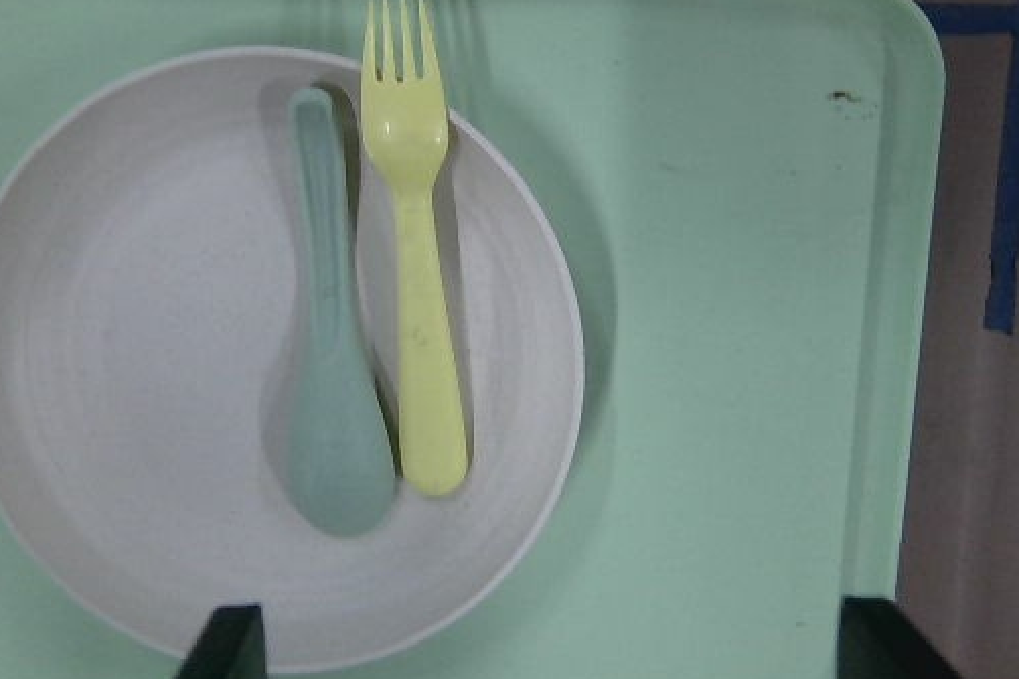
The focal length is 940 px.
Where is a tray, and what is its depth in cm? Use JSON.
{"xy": [722, 132], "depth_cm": 31.1}
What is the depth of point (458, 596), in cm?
30.9
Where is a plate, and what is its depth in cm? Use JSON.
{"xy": [132, 303], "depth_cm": 31.4}
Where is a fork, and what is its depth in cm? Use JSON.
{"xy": [402, 102], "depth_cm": 27.7}
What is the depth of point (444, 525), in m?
0.324
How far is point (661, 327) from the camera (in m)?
0.320
